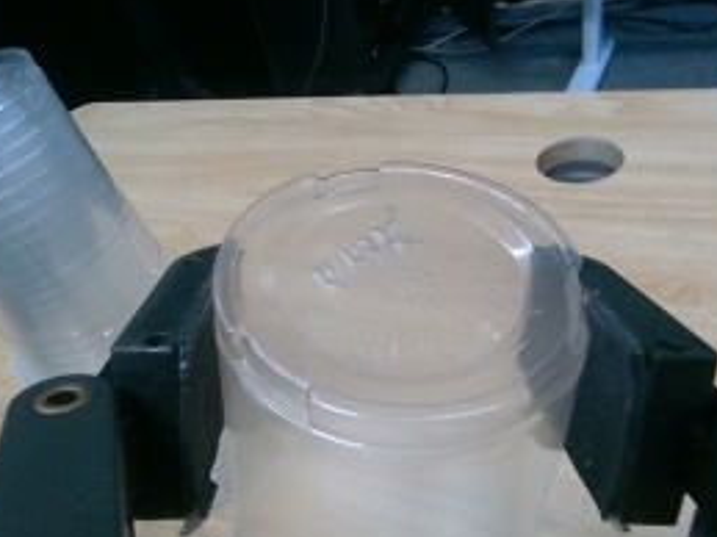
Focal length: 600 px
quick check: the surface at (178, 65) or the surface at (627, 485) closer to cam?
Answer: the surface at (627, 485)
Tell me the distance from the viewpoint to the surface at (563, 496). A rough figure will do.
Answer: Its depth is about 9 inches.
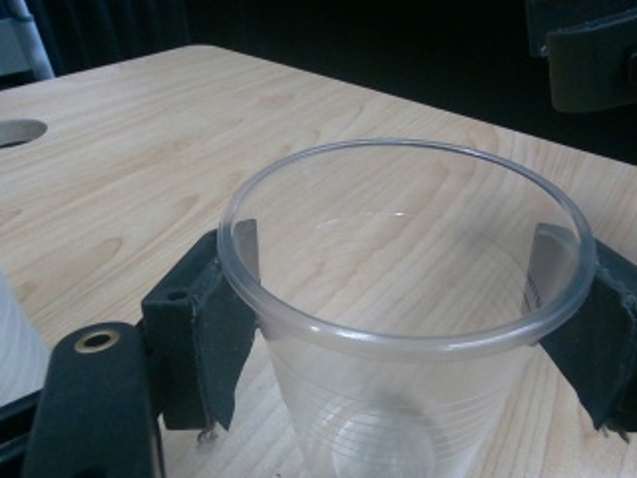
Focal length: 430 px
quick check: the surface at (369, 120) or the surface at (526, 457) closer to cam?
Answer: the surface at (526, 457)
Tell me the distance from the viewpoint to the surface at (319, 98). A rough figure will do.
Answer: Its depth is about 15 inches.
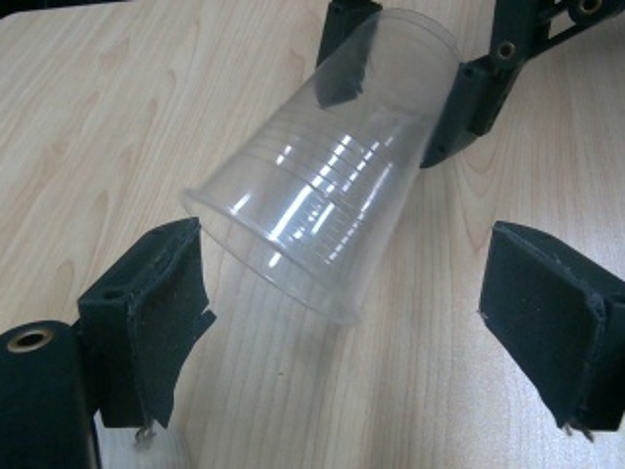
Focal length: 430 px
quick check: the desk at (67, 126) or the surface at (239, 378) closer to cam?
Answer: the surface at (239, 378)
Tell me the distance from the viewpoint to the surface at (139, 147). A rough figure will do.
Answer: Its depth is about 11 inches.
